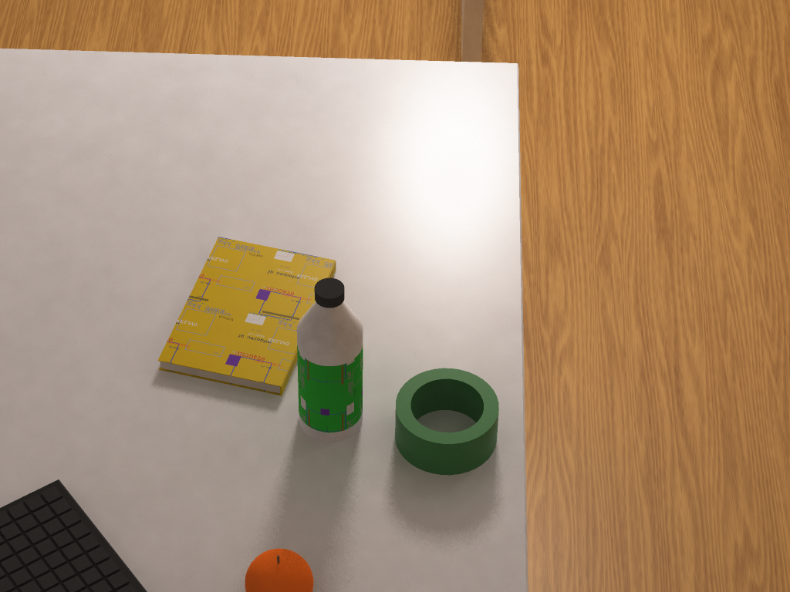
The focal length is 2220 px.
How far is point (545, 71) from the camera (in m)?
3.83
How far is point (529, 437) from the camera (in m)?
3.22
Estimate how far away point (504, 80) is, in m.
2.76
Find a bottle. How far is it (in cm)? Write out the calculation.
Position in the image: (329, 365)
Edges: (298, 359), (362, 359)
Size in pixels = 362 - 298 = 64 px
Actual size ≈ 6.5 cm
Distance from the camera = focal length × actual size / size in pixels = 2220 × 6.5 / 64 = 225.5 cm
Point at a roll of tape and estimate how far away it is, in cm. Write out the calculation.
Position in the image: (446, 445)
Edges: (447, 368), (447, 474)
Size in pixels = 474 - 368 = 106 px
Actual size ≈ 11.6 cm
Distance from the camera = focal length × actual size / size in pixels = 2220 × 11.6 / 106 = 242.9 cm
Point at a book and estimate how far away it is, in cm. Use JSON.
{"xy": [245, 316], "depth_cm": 243.6}
